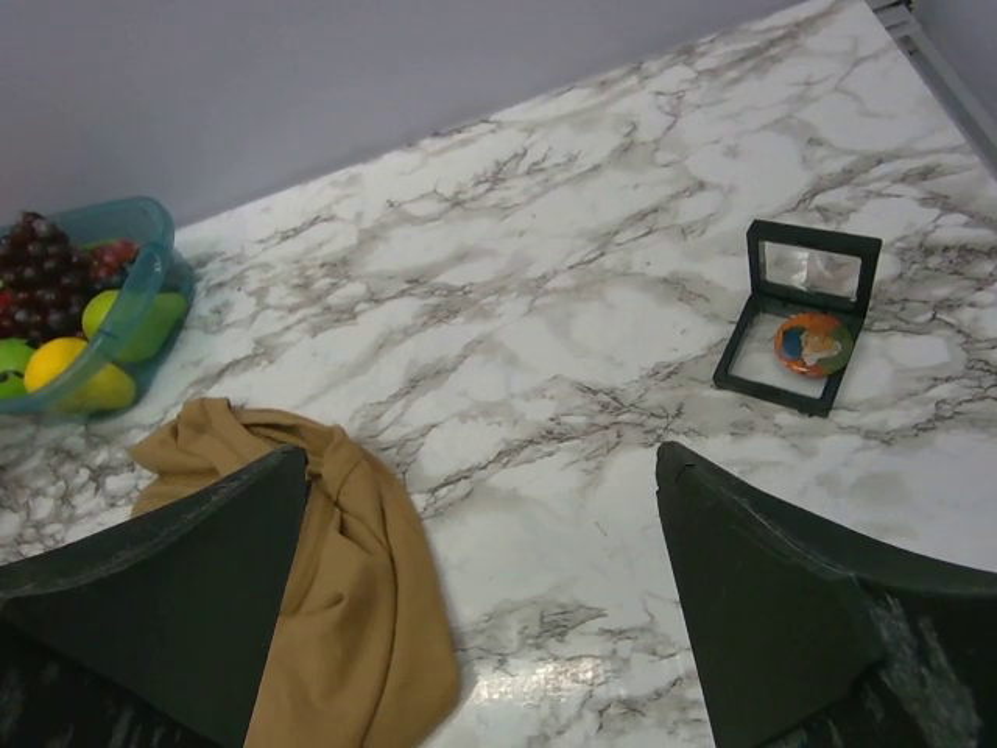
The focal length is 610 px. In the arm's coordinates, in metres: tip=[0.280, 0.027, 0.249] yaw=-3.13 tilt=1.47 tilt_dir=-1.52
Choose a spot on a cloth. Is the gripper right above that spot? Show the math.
Cloth: at (362, 663)
Where the gripper would land: (644, 637)
Offset right in the image ≈ -0.159 m
Offset up in the image ≈ -0.007 m
Image right, in the arm's axes = (cos(yaw), sin(yaw)) = (cos(-3.13), sin(-3.13)) = (-1.000, -0.012)
Image up, in the arm's axes = (-sin(yaw), cos(yaw)) = (0.012, -1.000)
Move = offset right × image right + offset up × image up = -0.159 × (-1.000, -0.012) + (-0.007) × (0.012, -1.000) = (0.159, 0.009) m
New position = tip + move = (0.280, 0.027) + (0.159, 0.009) = (0.439, 0.036) m
Distance to move = √(0.159² + 0.009²) = 0.159 m
Lined up (within 0.02 m)? 0.159 ≥ 0.02, so no
